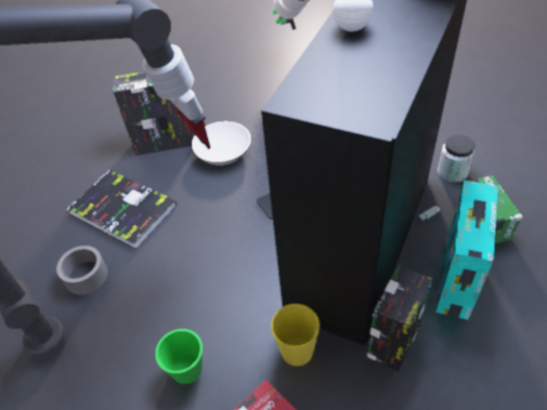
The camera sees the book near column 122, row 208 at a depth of one hundred twenty-three centimetres.
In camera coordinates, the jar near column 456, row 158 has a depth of one hundred eighteen centimetres.
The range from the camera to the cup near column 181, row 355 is ninety-nine centimetres.
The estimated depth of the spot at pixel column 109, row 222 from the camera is one hundred twenty-one centimetres.
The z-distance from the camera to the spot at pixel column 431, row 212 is one hundred seventeen centimetres.
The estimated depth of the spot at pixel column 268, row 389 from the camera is eighty-seven centimetres.
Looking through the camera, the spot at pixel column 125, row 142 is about one hundred forty-two centimetres away.
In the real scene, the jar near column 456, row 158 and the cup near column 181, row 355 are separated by seventy-two centimetres, point to point.
